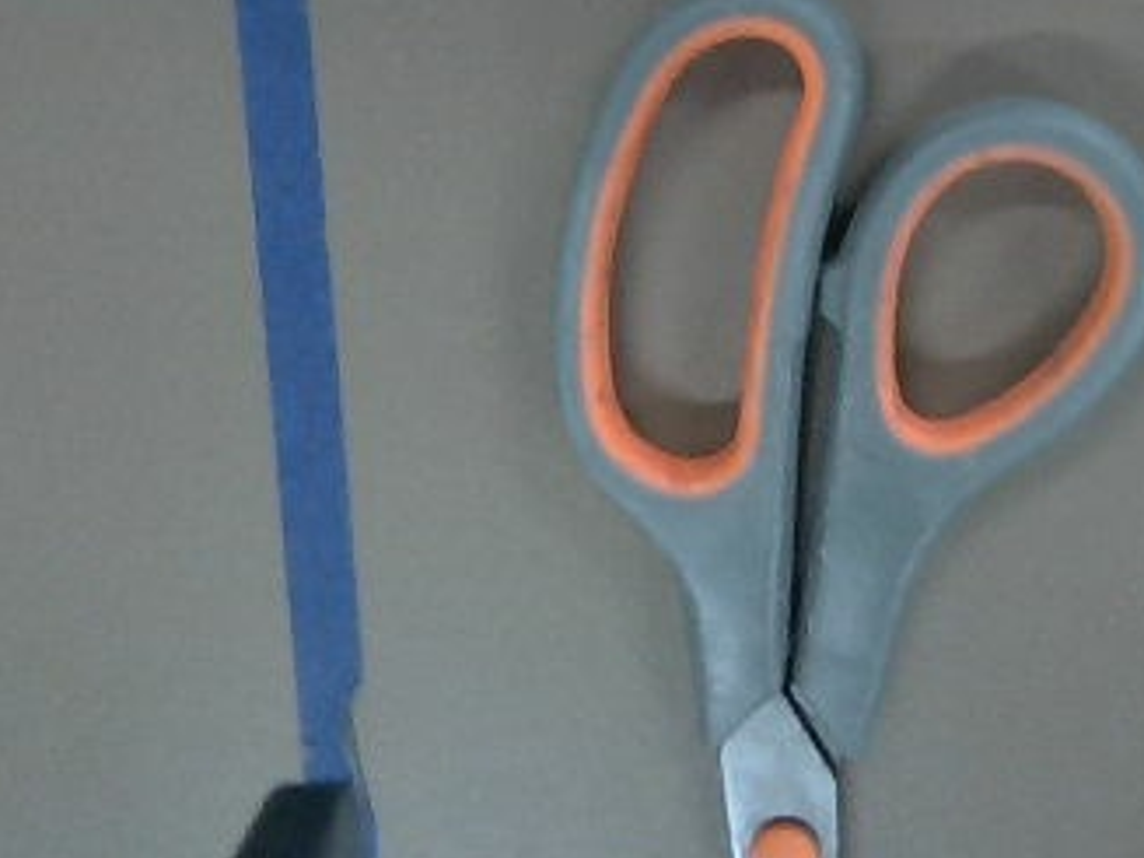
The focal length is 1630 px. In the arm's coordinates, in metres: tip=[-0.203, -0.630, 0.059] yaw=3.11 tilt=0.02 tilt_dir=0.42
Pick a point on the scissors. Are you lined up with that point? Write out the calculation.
Scissors: pixel (792, 632)
Spot straight below the gripper: (826, 598)
Error right in the image ≈ -0.005 m
Error up in the image ≈ -0.007 m
Image right, in the arm's axes = (cos(yaw), sin(yaw)) = (cos(3.11), sin(3.11)) = (-1.000, 0.032)
Image up, in the arm's axes = (-sin(yaw), cos(yaw)) = (-0.032, -1.000)
Move = error right × image right + error up × image up = -0.005 × (-1.000, 0.032) + (-0.007) × (-0.032, -1.000) = (0.005, 0.007) m
Goal = tip + move = (-0.203, -0.630) + (0.005, 0.007) = (-0.198, -0.623) m
Length of the move = √(0.005² + 0.007²) = 0.009 m
Lined up (within 0.02 m)? 0.009 < 0.02, so yes
